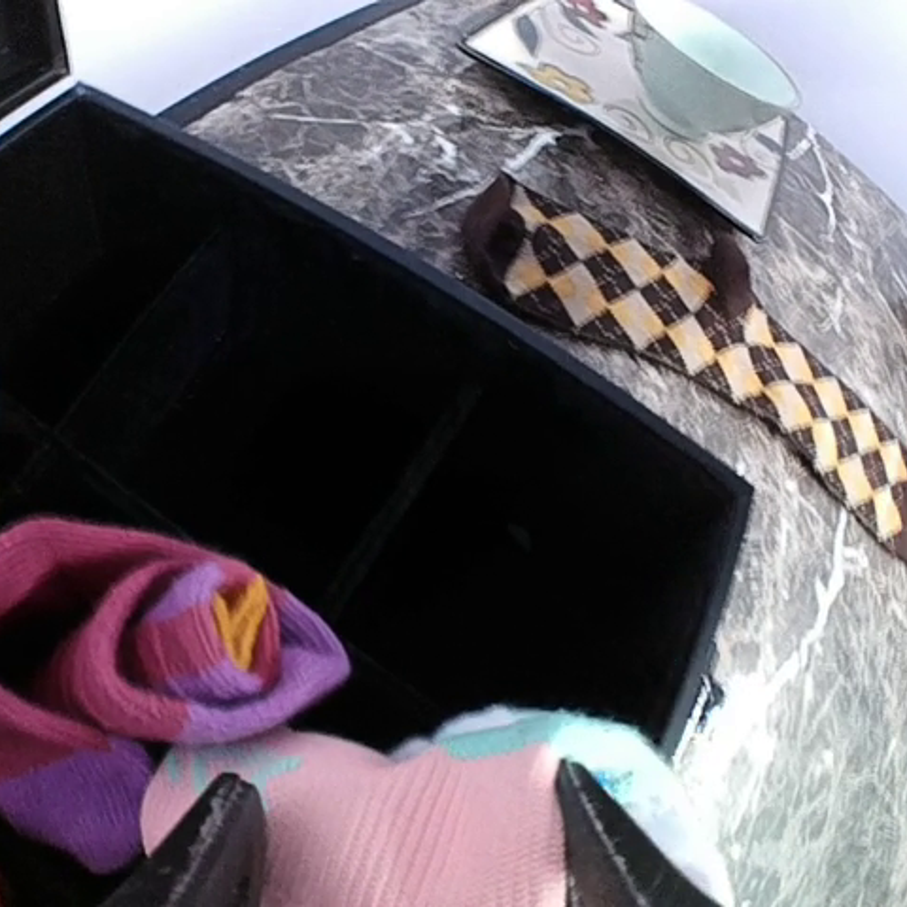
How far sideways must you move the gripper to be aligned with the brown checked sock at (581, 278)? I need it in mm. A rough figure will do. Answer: Right 83 mm.
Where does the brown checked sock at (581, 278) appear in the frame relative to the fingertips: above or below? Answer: Above.
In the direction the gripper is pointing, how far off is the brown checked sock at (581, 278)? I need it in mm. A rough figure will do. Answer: Approx. 220 mm.
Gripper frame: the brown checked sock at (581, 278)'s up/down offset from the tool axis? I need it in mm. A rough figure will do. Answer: Up 48 mm.
